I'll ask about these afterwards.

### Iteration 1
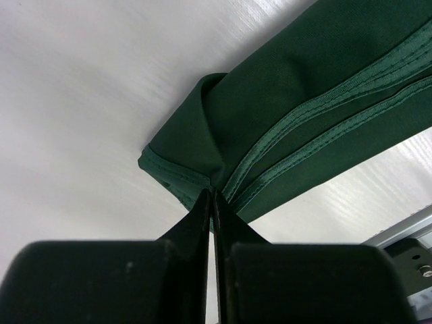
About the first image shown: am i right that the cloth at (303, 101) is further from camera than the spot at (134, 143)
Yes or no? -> No.
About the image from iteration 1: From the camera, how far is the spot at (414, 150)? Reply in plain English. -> The spot at (414, 150) appears at a camera distance of 16.9 centimeters.

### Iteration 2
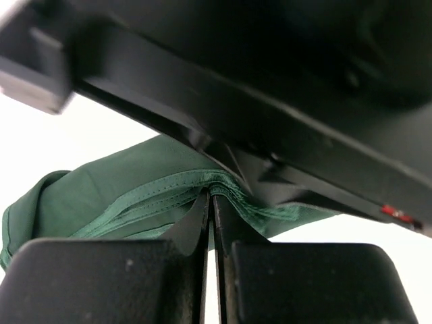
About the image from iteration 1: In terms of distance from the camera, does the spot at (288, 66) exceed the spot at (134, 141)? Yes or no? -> No.
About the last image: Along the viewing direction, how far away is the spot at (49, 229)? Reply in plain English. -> The range from the camera to the spot at (49, 229) is 16.6 centimeters.
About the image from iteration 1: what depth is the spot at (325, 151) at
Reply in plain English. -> The depth of the spot at (325, 151) is 15.6 centimeters.
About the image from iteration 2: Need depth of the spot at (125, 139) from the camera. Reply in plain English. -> The camera is separated from the spot at (125, 139) by 18.6 centimeters.
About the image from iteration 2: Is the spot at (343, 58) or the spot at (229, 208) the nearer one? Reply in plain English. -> Between the spot at (229, 208) and the spot at (343, 58), the nearer to the camera turns out to be the spot at (343, 58).
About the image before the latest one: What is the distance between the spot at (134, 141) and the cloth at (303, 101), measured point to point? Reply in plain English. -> The real-world distance between the spot at (134, 141) and the cloth at (303, 101) is approximately 10.1 centimeters.
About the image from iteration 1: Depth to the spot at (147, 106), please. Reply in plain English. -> The depth of the spot at (147, 106) is 15.0 centimeters.
